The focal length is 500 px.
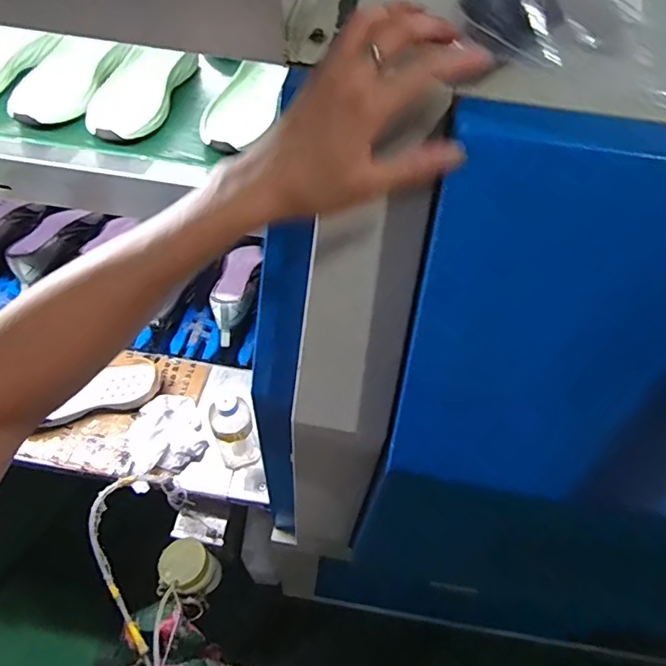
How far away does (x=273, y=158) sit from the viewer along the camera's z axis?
0.289m

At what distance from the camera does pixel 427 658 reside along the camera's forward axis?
4.323 feet

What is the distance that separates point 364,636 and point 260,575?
1.232 feet

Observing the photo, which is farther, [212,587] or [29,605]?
[29,605]

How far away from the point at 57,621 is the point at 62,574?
0.123 m

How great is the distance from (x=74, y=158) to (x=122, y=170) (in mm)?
81

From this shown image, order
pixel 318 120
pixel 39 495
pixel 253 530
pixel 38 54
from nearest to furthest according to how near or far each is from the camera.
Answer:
pixel 318 120 < pixel 38 54 < pixel 253 530 < pixel 39 495

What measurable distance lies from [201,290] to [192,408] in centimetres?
27.8

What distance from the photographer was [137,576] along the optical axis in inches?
43.18

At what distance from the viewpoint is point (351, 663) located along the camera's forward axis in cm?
134.7

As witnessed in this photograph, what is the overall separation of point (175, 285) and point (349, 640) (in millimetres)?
1361

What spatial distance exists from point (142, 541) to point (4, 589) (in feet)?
1.764

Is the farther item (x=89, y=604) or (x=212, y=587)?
(x=89, y=604)

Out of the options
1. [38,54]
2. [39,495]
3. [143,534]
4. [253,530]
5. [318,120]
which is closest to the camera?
[318,120]

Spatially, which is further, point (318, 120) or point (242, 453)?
point (242, 453)

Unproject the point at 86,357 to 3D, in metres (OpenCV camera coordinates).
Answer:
(-0.156, 0.016, 0.319)

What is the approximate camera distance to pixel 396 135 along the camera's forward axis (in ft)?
1.124

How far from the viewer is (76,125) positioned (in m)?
0.738

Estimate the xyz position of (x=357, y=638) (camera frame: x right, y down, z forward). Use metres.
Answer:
(0.065, 0.828, 1.365)

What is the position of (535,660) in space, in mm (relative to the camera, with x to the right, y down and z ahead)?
(487, 787, 1212)

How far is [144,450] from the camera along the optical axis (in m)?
0.838

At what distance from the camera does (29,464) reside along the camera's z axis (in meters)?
0.828

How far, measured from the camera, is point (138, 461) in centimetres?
83.0
